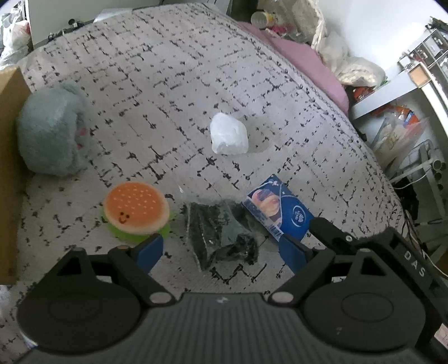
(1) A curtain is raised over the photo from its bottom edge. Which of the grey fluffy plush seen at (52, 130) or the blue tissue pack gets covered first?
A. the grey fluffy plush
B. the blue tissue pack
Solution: B
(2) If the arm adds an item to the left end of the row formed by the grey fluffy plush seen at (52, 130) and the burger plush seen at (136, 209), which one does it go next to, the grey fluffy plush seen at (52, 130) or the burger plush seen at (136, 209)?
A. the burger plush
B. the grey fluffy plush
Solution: B
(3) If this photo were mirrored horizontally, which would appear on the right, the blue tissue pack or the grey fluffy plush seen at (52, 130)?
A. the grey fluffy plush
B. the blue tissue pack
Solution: A
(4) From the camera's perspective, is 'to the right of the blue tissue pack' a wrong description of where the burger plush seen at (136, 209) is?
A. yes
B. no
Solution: A
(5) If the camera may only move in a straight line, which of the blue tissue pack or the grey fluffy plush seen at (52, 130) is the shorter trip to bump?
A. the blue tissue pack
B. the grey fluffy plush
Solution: B
